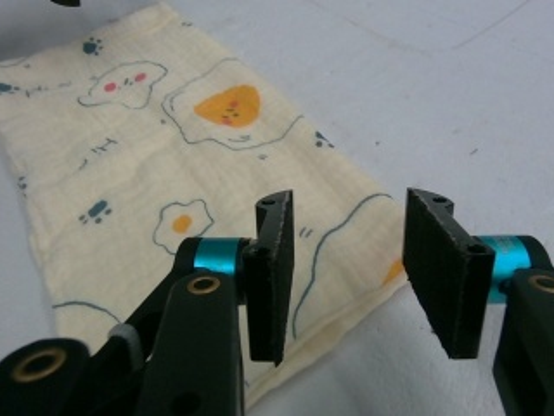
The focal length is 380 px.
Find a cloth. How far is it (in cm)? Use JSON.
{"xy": [151, 136], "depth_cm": 21.7}
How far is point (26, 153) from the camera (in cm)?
21.6
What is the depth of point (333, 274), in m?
0.149
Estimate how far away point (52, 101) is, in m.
0.242
